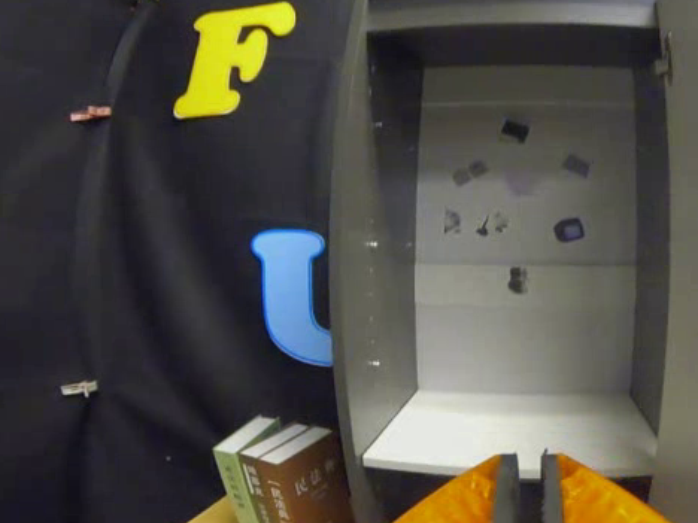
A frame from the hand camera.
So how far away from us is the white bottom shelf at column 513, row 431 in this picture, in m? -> 0.577 meters
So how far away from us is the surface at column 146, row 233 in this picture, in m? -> 1.072 meters
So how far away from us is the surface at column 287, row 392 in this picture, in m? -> 1.036 meters
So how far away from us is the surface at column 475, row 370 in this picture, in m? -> 0.760 meters
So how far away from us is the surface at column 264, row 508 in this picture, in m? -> 0.673 meters
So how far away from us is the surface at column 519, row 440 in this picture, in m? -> 0.546 meters
